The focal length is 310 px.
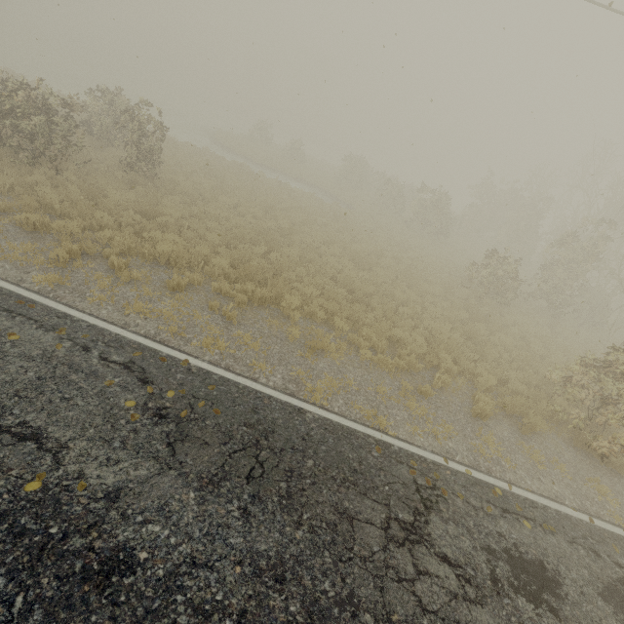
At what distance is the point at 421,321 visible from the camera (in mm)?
11734

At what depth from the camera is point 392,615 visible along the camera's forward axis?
3.87 metres

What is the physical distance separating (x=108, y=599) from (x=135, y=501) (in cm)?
95

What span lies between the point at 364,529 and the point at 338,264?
1018cm

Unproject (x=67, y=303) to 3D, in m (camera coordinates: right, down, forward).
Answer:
(-5.20, -0.18, 6.64)

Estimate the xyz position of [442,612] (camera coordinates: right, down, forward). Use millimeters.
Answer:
(1695, 3917, 4062)

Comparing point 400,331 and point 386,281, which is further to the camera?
point 386,281

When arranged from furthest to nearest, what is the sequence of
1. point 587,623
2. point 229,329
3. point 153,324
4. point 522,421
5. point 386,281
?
1. point 386,281
2. point 522,421
3. point 229,329
4. point 153,324
5. point 587,623

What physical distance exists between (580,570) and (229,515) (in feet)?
19.5

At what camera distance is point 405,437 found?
6660 mm

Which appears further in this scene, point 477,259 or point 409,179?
point 409,179

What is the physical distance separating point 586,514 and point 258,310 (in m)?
8.65

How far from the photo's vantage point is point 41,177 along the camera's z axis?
1026cm

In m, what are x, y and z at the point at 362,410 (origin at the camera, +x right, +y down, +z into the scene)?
(1.11, 2.18, 6.88)

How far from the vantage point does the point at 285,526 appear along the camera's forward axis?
4.29m

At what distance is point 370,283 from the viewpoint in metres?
12.0

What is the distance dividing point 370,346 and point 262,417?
4.51 m

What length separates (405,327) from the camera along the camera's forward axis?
1051 centimetres

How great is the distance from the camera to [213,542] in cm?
388

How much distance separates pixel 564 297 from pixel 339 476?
17.0 meters

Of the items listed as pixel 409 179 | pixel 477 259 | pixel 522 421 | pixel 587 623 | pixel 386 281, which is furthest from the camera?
pixel 409 179

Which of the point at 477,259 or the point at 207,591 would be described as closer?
the point at 207,591

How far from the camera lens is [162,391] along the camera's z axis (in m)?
5.46
